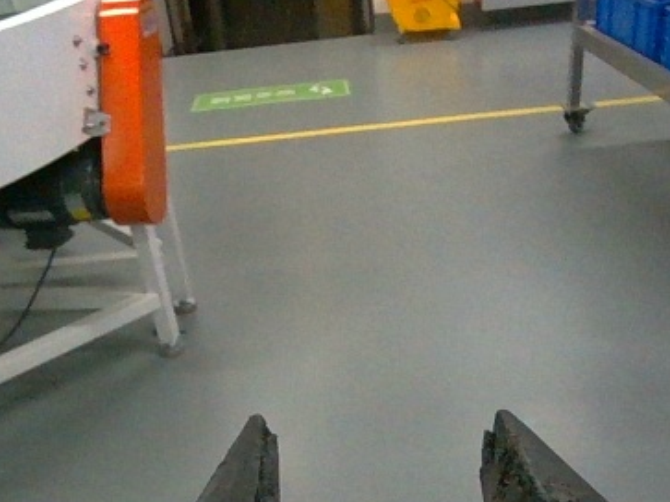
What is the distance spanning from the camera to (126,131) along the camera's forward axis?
1.47 m

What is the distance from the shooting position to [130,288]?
187.6 centimetres

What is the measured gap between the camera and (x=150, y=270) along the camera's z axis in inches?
68.54

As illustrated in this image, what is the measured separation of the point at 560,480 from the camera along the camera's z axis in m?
0.08

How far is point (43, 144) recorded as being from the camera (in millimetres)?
1335

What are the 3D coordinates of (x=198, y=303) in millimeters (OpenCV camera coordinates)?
(-384, 149, 2060)

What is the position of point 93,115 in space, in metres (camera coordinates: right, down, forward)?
(-0.470, -0.261, 1.450)

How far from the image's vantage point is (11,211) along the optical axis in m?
1.52

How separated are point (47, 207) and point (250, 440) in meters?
1.53

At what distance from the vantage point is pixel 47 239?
1.58m

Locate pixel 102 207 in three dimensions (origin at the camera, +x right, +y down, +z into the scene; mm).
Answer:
(-471, -86, 1493)

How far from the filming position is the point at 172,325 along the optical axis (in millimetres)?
1816

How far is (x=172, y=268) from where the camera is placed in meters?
1.99
